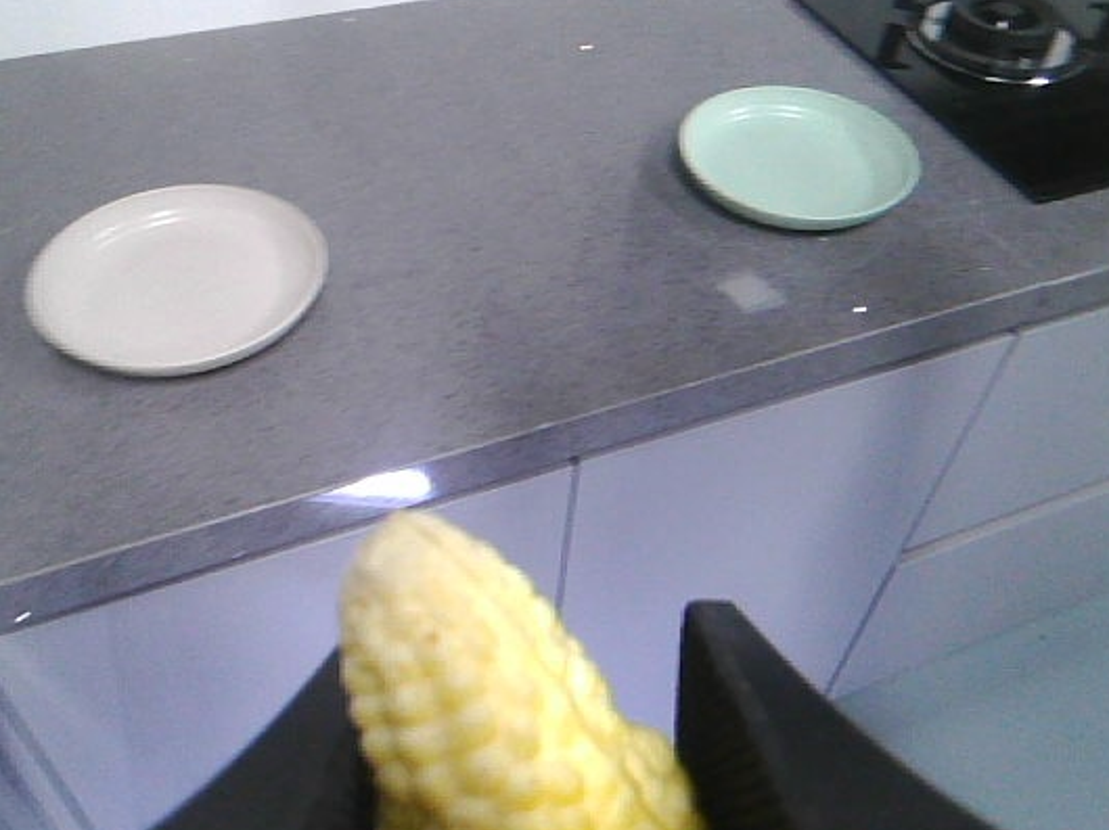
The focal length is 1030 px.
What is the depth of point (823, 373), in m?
0.775
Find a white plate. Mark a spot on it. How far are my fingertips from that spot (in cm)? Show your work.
Where the fingertips would meet: at (546, 671), depth ≈ 12.0 cm
White plate: at (178, 281), depth ≈ 75.2 cm
Forward = object depth - fingertip depth = 75.2 - 12.0 = 63.2 cm
Right of the fingertips ≈ -26.5 cm
Down from the fingertips ≈ -12.6 cm
Total distance = √(forward² + right² + down²) = √(63.2² + (-26.5)² + (-12.6)²) = 69.7 cm
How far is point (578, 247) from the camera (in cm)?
81.5
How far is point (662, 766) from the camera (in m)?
0.102
